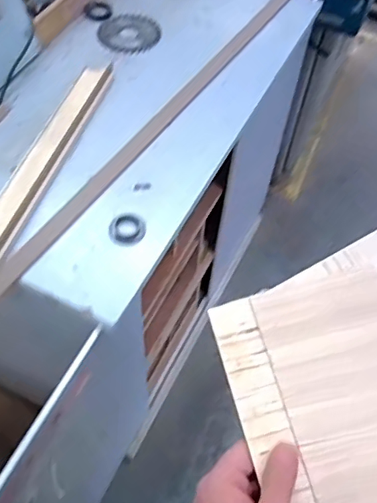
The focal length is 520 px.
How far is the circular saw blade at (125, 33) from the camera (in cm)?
109.1
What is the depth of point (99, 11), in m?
1.11
